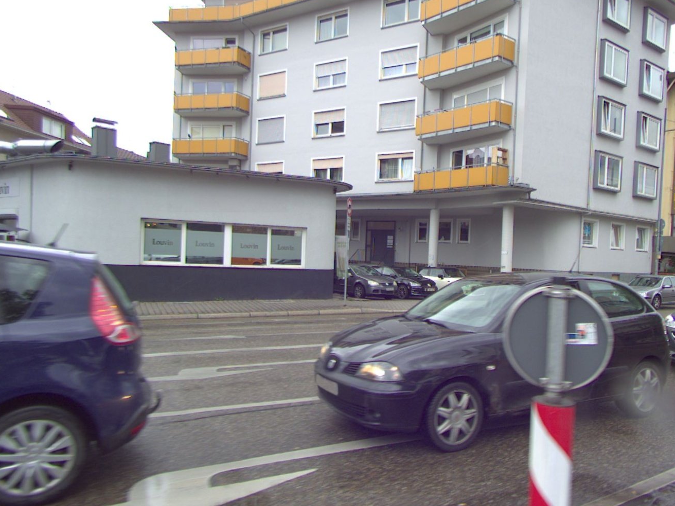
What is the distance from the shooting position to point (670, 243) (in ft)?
97.7

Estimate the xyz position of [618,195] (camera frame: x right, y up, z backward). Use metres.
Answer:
(15.46, 3.06, -27.40)

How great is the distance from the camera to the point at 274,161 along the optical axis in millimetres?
32640

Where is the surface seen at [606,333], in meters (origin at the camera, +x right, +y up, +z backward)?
(1.09, -0.31, -2.01)

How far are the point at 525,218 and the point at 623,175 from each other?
6333mm

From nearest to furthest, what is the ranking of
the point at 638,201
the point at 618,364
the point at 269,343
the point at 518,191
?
the point at 618,364, the point at 269,343, the point at 518,191, the point at 638,201

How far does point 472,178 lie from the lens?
75.9 feet

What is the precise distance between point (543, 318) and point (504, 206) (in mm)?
22443

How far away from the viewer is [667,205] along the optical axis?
99.6 feet

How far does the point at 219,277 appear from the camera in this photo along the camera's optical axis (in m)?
17.1

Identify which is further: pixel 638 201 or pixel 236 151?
pixel 236 151

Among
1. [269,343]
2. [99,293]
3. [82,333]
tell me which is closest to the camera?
[82,333]

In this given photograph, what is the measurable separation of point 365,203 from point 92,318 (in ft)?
85.0

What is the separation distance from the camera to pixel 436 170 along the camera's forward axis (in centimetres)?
2464

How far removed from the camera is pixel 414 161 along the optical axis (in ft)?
89.5

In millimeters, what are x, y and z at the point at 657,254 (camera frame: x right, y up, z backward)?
(19879, -100, -30777)

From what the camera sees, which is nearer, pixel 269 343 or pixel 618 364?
pixel 618 364

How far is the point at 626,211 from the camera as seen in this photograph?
2752 cm

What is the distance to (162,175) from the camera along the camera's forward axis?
53.7 ft

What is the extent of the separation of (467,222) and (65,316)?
28.3m

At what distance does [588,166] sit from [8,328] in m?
27.4

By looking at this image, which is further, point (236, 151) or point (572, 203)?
point (236, 151)

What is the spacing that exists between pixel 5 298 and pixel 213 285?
1413 cm
